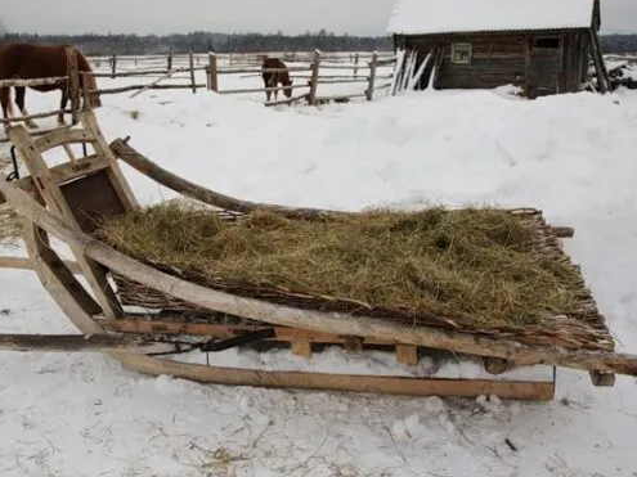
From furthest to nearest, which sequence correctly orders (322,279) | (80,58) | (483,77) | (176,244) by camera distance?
1. (483,77)
2. (80,58)
3. (176,244)
4. (322,279)

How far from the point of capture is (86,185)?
3533 millimetres

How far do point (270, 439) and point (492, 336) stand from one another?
1.11 meters

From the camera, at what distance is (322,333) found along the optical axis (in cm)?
275

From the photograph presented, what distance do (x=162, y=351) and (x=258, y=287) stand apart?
0.67m

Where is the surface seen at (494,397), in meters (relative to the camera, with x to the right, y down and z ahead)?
(0.88, 0.80, 2.96)

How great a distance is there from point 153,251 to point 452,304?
1.61 meters

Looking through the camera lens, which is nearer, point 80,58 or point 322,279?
point 322,279

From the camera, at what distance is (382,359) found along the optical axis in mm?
3047

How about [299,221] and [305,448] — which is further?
[299,221]

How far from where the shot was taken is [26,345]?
9.72 ft

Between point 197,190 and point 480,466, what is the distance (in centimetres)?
244

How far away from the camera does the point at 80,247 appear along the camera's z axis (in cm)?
287

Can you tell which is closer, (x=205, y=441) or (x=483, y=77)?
(x=205, y=441)

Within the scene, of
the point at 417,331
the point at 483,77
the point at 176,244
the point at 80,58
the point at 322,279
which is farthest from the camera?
the point at 483,77

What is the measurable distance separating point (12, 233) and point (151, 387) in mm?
3213

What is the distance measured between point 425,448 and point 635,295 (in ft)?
6.89

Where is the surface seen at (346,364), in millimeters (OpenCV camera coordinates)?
(142, 640, 2994)

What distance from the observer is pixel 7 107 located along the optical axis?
1127 centimetres

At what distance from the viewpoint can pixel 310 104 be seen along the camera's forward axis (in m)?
14.9

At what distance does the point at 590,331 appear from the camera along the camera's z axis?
95.1 inches

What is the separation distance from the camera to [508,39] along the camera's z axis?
16388mm

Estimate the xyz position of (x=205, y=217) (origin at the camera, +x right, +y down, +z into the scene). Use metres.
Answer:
(-0.72, -0.13, 3.73)
